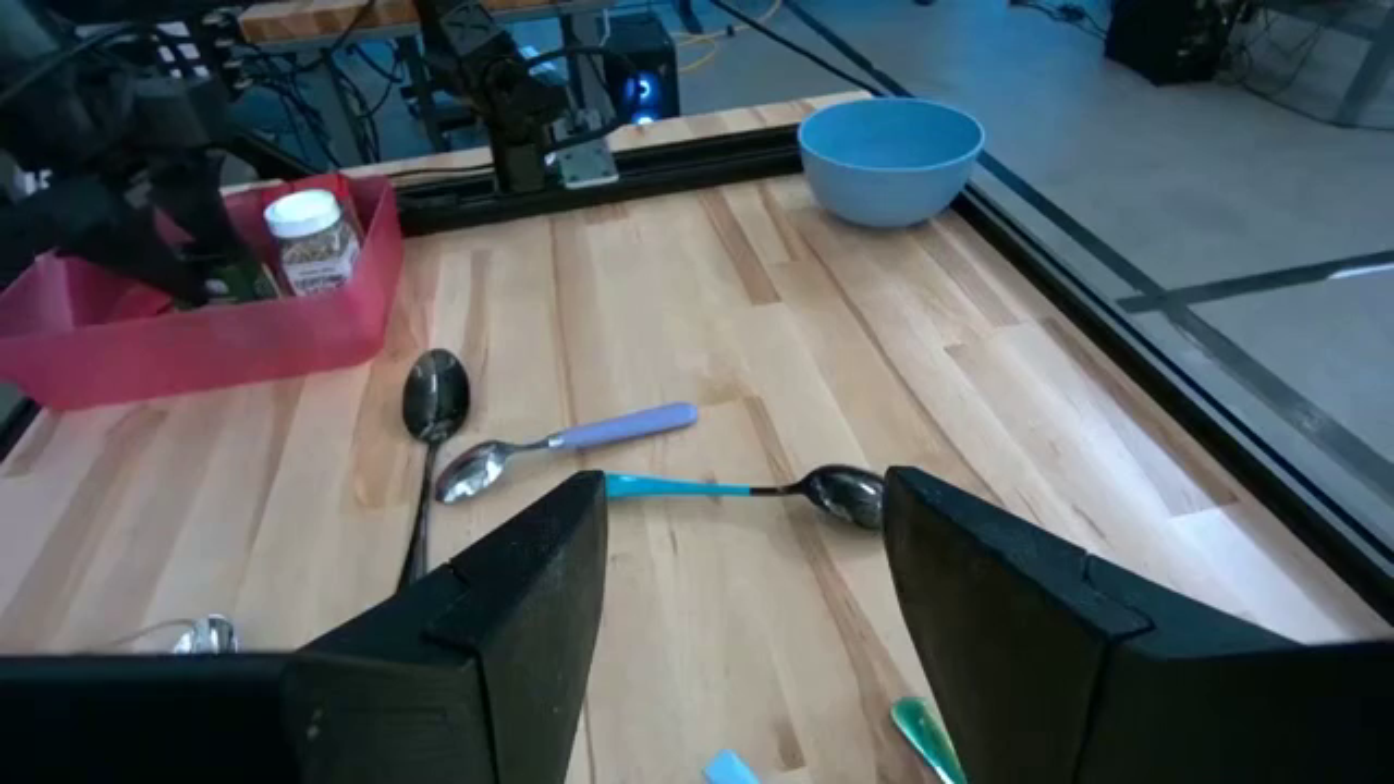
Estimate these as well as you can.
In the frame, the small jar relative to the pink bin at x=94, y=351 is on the right.
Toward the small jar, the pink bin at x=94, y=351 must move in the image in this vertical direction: up.
